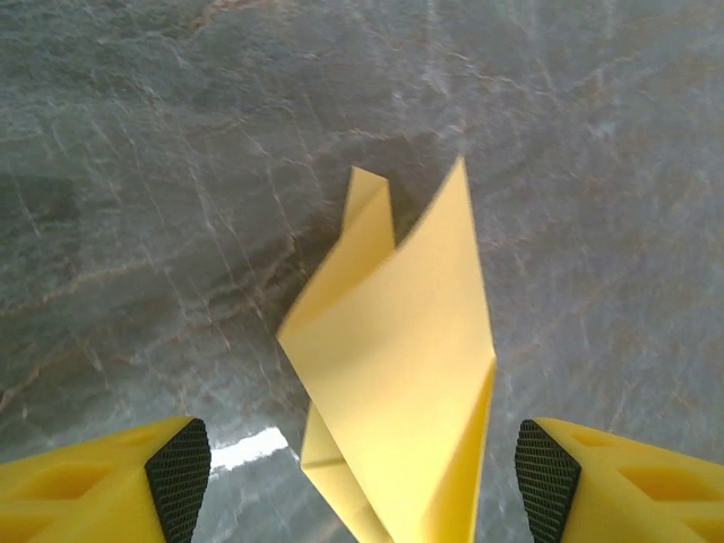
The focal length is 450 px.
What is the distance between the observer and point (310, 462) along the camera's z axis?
14.4 cm

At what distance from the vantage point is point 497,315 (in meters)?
0.201

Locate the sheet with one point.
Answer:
[397,339]

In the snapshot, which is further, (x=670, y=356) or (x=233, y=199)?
(x=670, y=356)

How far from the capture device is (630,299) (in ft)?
0.957

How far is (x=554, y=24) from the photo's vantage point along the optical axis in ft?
0.698

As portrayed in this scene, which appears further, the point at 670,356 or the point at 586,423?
the point at 670,356

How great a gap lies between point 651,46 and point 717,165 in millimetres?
173

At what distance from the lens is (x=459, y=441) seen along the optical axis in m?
0.163

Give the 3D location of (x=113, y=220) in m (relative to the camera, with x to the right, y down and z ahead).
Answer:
(-0.057, -0.012, 0.104)

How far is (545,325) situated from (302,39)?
17.7 centimetres

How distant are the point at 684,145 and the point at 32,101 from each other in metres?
0.402

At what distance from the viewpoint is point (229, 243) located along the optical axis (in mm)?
122

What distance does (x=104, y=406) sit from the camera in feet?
0.347

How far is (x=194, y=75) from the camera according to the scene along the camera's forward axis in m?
0.113

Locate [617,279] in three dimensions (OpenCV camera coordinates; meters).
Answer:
(0.163, 0.005, 0.277)

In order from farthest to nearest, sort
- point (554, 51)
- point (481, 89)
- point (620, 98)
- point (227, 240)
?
1. point (620, 98)
2. point (554, 51)
3. point (481, 89)
4. point (227, 240)

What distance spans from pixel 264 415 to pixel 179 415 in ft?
0.083
